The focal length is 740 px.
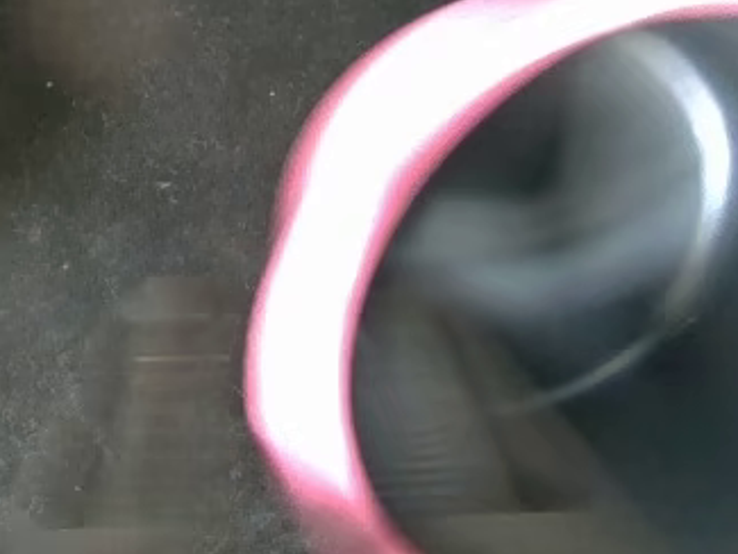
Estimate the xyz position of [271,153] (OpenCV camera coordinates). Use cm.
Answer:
(-1.7, -2.1, 12.6)

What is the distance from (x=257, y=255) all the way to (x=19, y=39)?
53 millimetres

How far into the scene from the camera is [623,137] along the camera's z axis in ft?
0.387

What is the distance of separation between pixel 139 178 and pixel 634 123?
0.076 m

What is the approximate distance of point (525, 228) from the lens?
120 mm

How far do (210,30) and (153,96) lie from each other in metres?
0.014

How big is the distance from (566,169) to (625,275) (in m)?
0.019

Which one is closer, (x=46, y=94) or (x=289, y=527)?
(x=46, y=94)

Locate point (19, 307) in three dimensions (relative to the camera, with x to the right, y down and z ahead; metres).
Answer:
(-0.061, 0.005, 0.120)

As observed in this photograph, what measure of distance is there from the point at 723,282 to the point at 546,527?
0.065 meters

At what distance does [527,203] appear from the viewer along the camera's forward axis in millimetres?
119

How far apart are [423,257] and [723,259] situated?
0.044 metres

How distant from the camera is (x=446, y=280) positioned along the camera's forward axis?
118 mm

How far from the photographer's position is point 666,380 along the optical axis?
0.118 meters

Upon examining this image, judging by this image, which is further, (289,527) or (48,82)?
(289,527)

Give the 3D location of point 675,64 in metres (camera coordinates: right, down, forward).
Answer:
(0.041, -0.029, 0.114)

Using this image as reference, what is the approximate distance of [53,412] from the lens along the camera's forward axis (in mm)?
125

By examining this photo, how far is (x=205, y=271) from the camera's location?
127mm

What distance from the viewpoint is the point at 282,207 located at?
0.422 ft

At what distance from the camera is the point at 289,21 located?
122 millimetres
